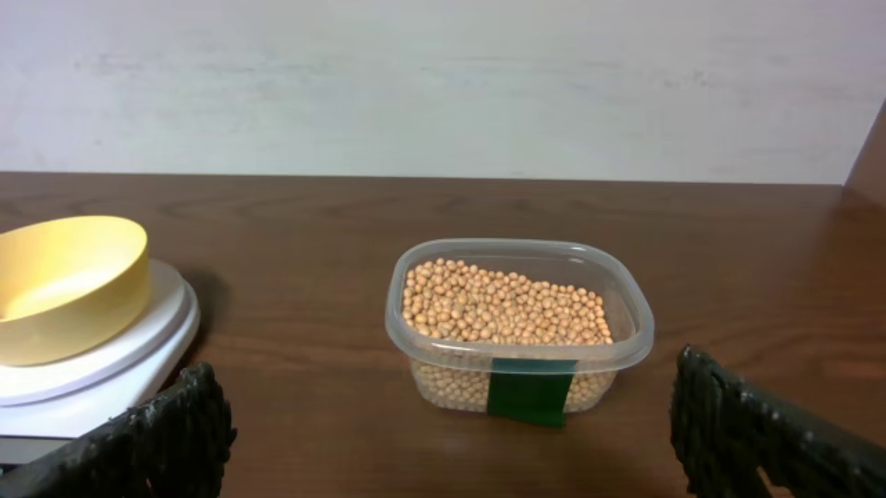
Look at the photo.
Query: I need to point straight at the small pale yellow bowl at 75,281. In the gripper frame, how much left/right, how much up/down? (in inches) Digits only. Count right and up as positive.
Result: (-10.6, -3.5)
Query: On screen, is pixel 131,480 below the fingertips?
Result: yes
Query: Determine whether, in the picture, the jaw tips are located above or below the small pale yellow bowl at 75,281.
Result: below
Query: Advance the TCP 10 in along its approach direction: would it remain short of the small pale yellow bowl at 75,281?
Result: no
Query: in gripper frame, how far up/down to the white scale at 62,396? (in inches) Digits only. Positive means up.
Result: -4.8
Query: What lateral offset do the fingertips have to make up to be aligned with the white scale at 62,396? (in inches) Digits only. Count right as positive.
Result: -8.9
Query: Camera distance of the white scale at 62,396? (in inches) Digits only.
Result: 10.5
